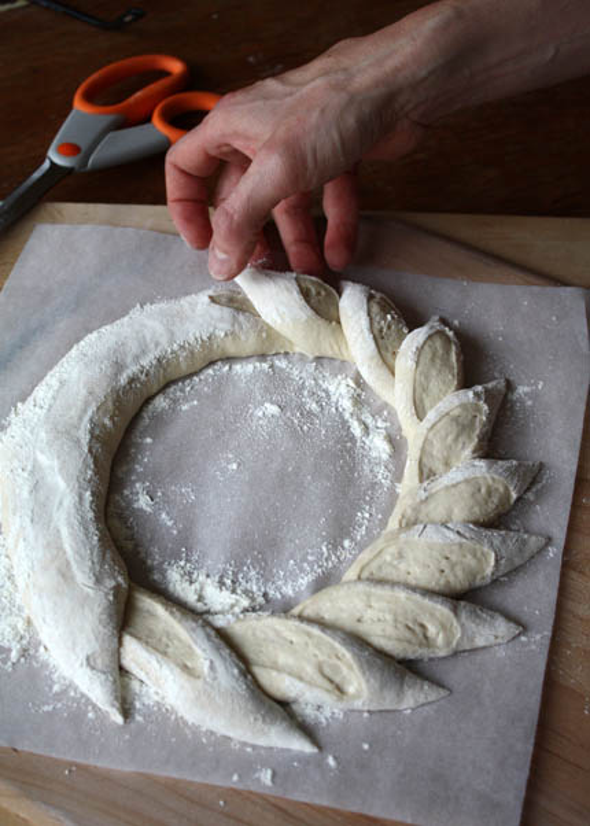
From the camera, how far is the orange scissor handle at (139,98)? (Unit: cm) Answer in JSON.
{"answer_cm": 66.4}
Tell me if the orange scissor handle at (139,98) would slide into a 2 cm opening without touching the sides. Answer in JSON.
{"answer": false}
